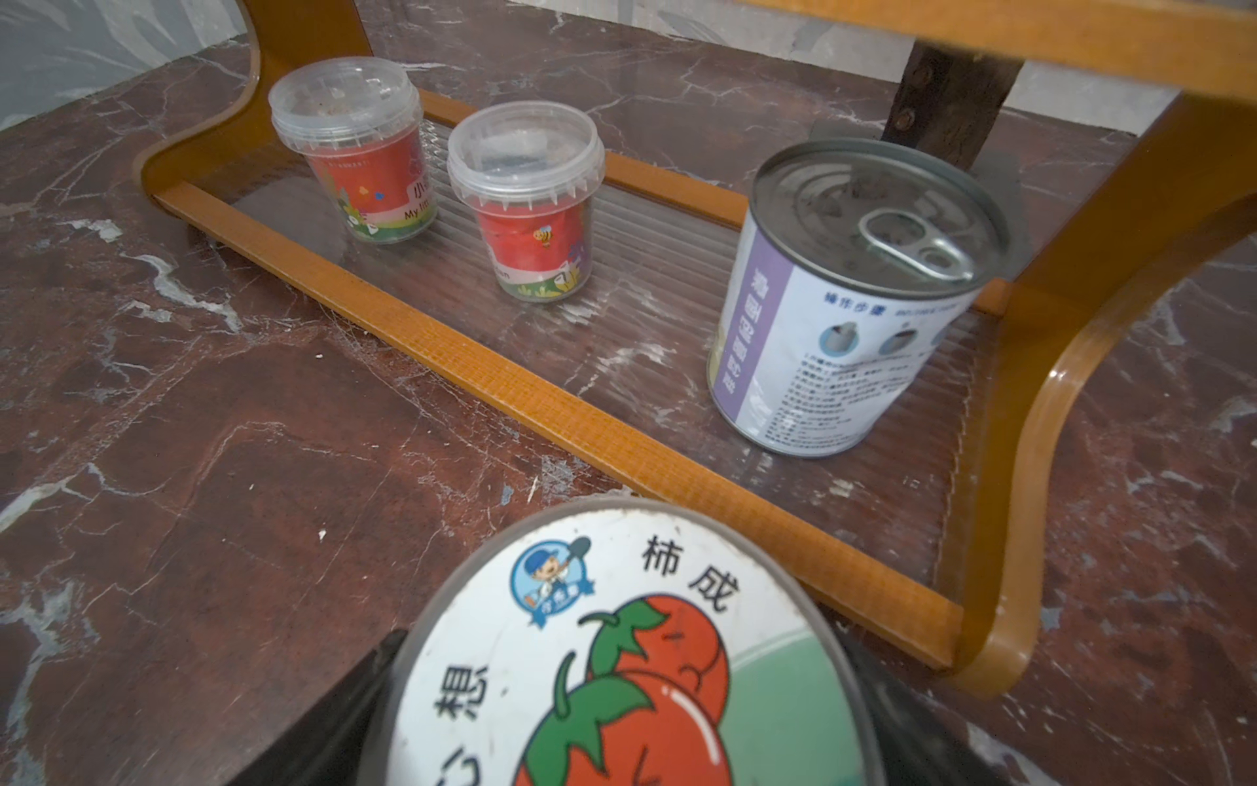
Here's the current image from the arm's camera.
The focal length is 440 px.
In the real world, how wide is the red-labelled cup at (526, 149)? The real-world width of the red-labelled cup at (526, 149) is close to 5.4 centimetres.
